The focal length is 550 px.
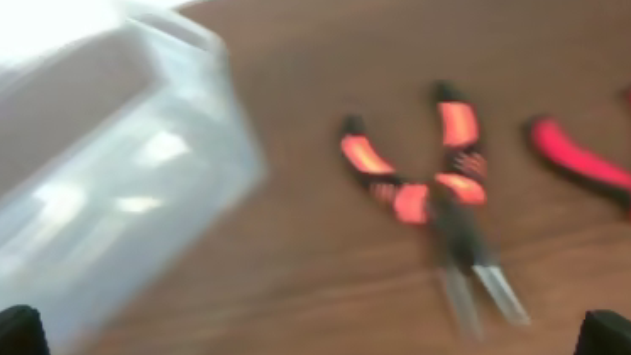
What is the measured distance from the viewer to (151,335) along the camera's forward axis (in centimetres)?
29.5

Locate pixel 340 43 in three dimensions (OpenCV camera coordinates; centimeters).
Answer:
(2.0, -10.8, 43.4)

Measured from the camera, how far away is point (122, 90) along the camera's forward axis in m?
0.502

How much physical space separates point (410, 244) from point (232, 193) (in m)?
0.117

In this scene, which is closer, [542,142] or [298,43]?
[542,142]

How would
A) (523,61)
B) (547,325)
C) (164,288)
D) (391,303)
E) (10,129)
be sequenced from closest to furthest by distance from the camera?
(547,325), (391,303), (164,288), (523,61), (10,129)

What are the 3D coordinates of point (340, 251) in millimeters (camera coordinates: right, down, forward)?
(13, 38, 292)

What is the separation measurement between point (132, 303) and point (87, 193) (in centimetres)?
8.3

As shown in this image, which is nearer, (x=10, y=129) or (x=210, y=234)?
(x=210, y=234)

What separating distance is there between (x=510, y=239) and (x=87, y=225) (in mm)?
205

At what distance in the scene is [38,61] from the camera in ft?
2.032

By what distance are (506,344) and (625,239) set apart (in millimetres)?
72

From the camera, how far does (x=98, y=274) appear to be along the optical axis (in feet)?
0.959

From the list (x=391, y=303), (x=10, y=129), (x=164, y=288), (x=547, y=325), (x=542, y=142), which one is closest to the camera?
(x=547, y=325)

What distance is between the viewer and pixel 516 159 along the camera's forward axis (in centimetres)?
29.4

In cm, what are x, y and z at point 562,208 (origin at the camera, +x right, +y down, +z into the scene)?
(11.8, 1.5, 26.5)

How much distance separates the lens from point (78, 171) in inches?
9.99

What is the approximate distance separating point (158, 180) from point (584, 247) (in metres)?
0.209

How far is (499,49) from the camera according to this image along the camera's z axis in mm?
362

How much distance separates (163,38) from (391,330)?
230 millimetres

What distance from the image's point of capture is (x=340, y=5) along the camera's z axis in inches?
18.76

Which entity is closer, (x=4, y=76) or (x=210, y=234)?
(x=210, y=234)

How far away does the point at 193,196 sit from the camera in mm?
315
